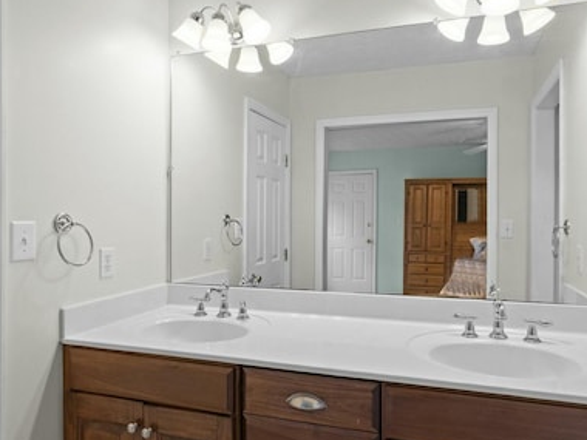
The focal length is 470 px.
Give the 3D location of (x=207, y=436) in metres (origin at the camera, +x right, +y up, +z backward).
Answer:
(-0.25, -0.65, -1.44)

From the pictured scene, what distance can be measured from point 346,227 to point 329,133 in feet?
1.33

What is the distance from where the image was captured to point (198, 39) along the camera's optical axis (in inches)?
82.5

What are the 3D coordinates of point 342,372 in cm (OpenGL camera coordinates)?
(14, -42, -128)

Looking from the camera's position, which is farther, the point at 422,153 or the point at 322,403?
the point at 422,153

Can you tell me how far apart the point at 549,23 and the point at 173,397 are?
71.0 inches

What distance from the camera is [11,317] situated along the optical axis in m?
1.50

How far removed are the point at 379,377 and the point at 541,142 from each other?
42.7 inches

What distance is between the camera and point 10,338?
1498 millimetres

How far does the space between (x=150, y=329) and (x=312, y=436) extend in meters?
0.80

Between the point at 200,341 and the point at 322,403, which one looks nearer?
the point at 322,403

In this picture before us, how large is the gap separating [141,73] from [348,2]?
0.92 metres

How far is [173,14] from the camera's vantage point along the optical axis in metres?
2.17

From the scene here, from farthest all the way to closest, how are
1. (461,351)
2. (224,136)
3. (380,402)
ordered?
(224,136)
(461,351)
(380,402)

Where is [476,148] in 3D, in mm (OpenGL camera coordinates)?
(709, 274, -1736)

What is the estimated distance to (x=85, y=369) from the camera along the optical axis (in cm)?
164

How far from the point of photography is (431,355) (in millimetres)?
1459

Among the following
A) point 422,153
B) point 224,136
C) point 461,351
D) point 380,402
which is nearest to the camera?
point 380,402

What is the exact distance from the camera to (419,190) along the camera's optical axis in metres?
1.81

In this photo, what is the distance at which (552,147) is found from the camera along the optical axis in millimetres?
1652

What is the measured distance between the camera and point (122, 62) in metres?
1.91

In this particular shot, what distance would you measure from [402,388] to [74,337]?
3.70 feet
